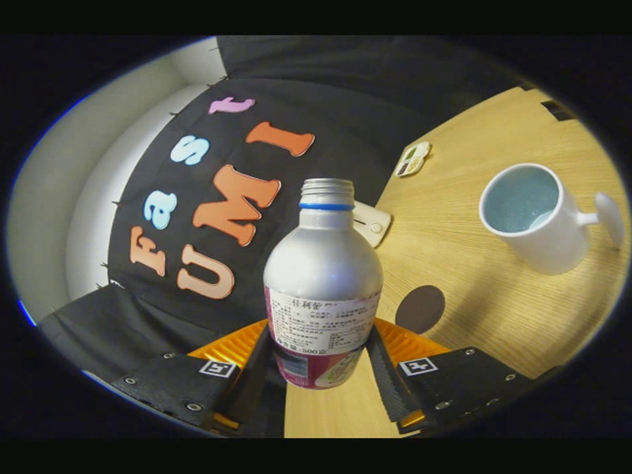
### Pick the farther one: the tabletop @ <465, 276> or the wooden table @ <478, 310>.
tabletop

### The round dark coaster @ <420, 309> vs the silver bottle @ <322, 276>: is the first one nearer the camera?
nope

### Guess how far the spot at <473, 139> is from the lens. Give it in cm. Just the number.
31.5

